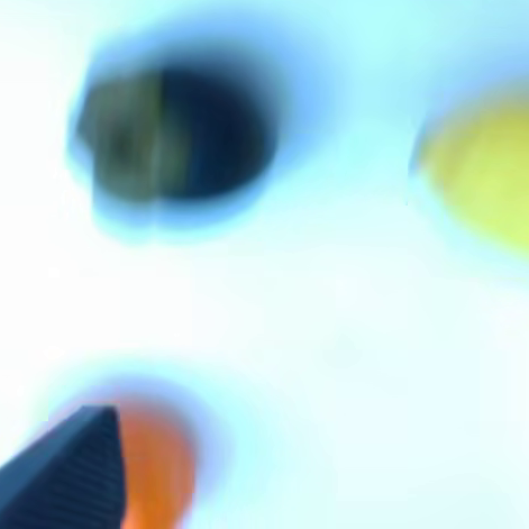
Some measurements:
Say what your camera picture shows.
It shows a blurry view of a dark rounded object, a yellow one and an orange one on a pale surface, with a dark ridged gripper finger at the lower left.
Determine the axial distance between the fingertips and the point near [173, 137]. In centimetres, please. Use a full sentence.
The remaining forward travel before the fingers are even with the point near [173, 137] is 10.2 centimeters.
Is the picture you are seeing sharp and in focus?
No, it is very blurry.
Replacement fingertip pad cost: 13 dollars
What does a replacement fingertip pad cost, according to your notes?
13 dollars
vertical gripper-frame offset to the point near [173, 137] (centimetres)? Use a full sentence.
In the wrist camera image, the vertical offset of the point near [173, 137] from the gripper's pointing line is 3.2 centimeters up.
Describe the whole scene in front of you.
Three out-of-focus objects are spread over a bright, whitish surface: a dark one with an olive patch at the upper left, a yellow one cut off at the right edge, and an orange one at the lower left. A dark, ridged gripper finger partly covers the orange one. The blur makes it hard to tell what the objects are.
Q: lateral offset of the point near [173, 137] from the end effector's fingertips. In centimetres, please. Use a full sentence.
Compared with the fingertips, the point near [173, 137] sits off to the side by 5.2 centimeters left.
